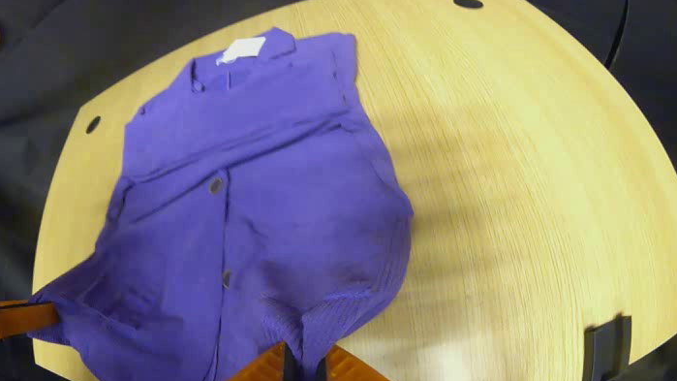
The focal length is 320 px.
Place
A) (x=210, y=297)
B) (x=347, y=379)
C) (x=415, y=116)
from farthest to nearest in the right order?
(x=415, y=116), (x=210, y=297), (x=347, y=379)

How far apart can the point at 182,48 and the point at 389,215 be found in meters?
0.615

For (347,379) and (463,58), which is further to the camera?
(463,58)

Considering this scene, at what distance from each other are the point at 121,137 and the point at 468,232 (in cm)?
57.4

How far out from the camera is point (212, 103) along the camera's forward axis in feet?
1.329

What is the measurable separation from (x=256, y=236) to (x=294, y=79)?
0.241 m

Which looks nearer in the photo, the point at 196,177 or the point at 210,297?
the point at 210,297

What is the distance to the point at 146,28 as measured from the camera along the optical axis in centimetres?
45.9

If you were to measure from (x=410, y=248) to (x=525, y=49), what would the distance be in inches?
14.65

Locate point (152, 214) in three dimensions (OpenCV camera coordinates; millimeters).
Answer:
(-228, 31, 331)

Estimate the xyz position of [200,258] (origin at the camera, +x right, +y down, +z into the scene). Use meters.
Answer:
(-0.140, 0.078, 0.288)

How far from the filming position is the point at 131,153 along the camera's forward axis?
1.291 feet

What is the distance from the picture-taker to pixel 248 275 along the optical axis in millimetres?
268

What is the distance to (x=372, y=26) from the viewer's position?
1.403 ft

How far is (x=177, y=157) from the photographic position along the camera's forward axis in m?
0.349

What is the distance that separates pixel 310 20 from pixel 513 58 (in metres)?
0.343

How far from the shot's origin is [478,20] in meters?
0.390

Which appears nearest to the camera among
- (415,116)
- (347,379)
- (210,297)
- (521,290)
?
(347,379)

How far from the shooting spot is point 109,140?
476 mm

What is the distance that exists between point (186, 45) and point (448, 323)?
0.732 metres

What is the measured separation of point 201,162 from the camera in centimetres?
33.8

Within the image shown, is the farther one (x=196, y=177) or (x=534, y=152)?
(x=196, y=177)

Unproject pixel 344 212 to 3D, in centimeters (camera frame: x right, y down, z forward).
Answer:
(0.6, 2.3, 28.3)
